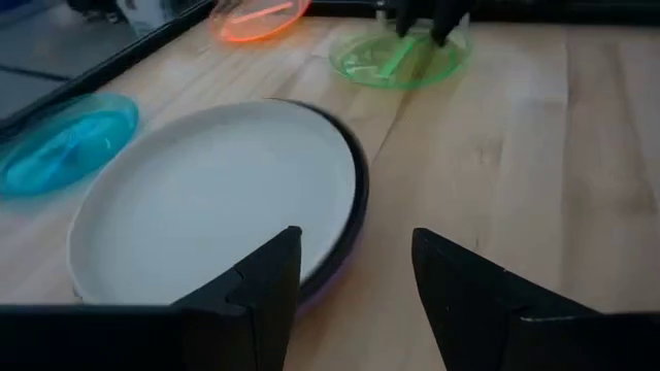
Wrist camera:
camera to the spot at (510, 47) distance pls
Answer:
Its depth is about 373 millimeters.
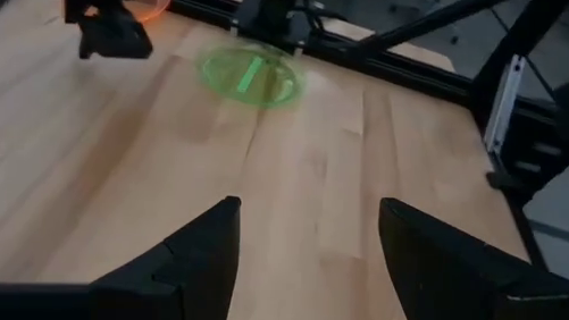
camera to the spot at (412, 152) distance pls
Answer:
Its depth is about 499 millimeters.
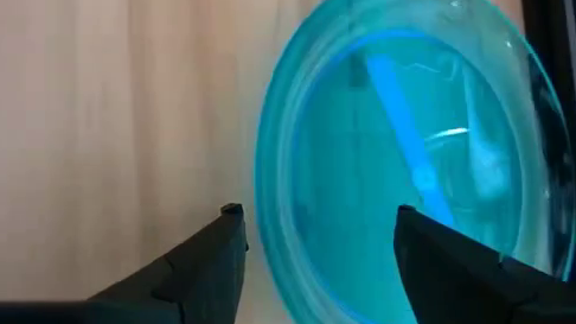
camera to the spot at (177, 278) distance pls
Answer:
Its depth is about 65 millimeters.
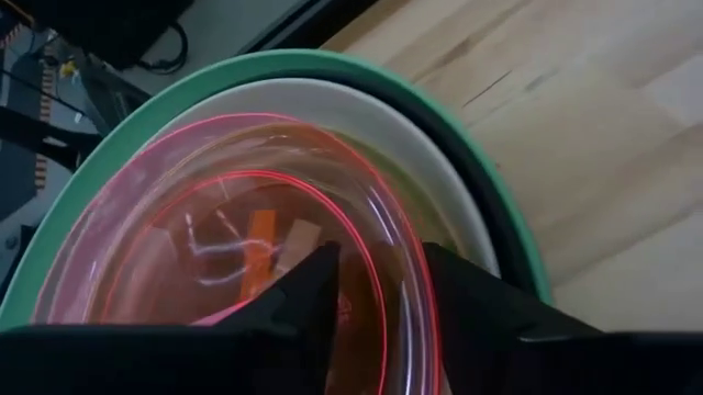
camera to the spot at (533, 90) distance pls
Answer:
Its depth is about 160 millimeters.
